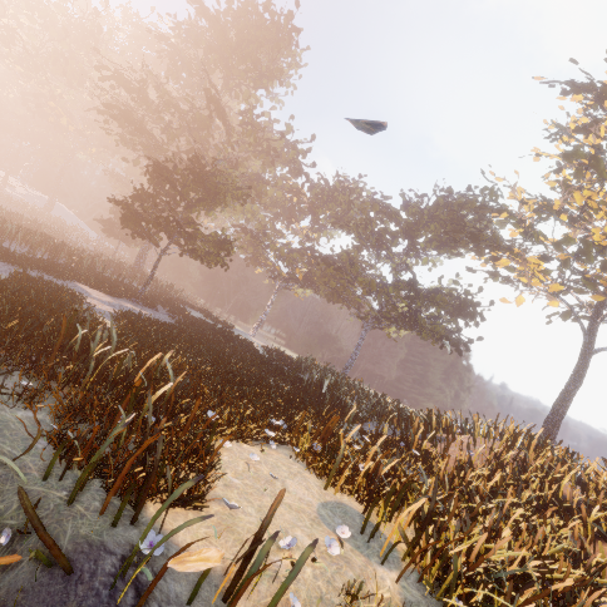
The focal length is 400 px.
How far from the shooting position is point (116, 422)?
18.2 ft

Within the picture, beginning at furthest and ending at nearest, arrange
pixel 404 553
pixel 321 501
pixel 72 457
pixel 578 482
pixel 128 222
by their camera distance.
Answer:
pixel 128 222
pixel 578 482
pixel 321 501
pixel 404 553
pixel 72 457

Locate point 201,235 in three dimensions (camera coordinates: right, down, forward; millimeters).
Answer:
(-5651, -3771, 21478)

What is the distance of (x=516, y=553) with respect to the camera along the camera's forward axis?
23.3ft

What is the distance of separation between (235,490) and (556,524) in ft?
28.2

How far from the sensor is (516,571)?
23.0 ft

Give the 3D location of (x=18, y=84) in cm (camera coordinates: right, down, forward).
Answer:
(-3936, -3018, 5186)

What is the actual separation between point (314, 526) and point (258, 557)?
9.65 feet

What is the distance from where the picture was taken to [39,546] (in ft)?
12.2

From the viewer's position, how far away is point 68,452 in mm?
4831

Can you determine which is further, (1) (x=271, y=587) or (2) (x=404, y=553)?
(2) (x=404, y=553)

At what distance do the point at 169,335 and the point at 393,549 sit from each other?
9.96m

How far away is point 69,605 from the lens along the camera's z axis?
336 cm

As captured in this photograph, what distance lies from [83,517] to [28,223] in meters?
40.6

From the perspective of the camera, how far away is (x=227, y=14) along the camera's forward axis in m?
33.5

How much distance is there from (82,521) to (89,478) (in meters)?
0.77

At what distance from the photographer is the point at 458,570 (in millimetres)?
6198

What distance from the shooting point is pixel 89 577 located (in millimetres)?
3549

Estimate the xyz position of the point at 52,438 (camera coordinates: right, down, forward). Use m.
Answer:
(-3.26, 1.73, 5.04)

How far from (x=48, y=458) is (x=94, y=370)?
3.17 metres

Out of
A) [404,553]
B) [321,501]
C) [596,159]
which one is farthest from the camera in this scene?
[596,159]

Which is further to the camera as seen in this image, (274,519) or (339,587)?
(274,519)

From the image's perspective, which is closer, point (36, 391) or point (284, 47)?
point (36, 391)
